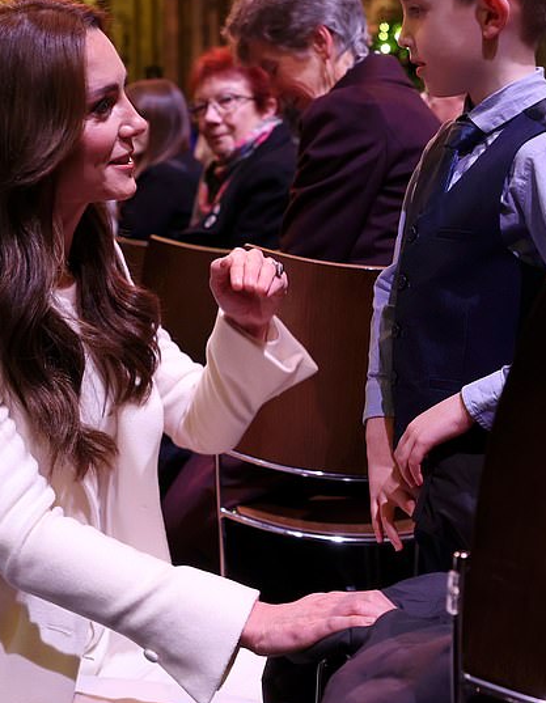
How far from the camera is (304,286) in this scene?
2.88m

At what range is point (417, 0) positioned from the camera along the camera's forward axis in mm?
2195

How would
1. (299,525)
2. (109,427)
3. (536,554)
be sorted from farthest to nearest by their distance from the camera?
(299,525)
(109,427)
(536,554)

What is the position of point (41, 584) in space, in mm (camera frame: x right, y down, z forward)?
(-303, 305, 1843)

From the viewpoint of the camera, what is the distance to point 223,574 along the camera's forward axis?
3.12 meters

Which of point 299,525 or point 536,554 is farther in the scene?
point 299,525

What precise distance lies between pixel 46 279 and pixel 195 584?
0.49m

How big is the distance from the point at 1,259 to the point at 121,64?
13.3 inches

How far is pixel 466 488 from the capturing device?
209cm

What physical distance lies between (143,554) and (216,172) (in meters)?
4.03

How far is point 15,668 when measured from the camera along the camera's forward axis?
1.93 m

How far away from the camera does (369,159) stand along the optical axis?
342 cm

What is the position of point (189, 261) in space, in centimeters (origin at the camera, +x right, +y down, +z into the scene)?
(-19, -21, 326)

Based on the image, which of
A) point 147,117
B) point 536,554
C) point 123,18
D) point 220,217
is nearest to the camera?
point 536,554

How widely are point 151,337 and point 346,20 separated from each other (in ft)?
5.64

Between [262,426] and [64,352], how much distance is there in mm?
1029

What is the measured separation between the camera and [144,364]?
7.24 feet

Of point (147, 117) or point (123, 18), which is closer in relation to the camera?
point (147, 117)

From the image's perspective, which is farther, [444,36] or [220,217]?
[220,217]

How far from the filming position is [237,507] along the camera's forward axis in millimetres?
3103

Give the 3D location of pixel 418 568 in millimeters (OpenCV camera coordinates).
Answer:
(255, 381, 2476)

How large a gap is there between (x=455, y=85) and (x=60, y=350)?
2.43 ft

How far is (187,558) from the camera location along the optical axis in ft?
11.6
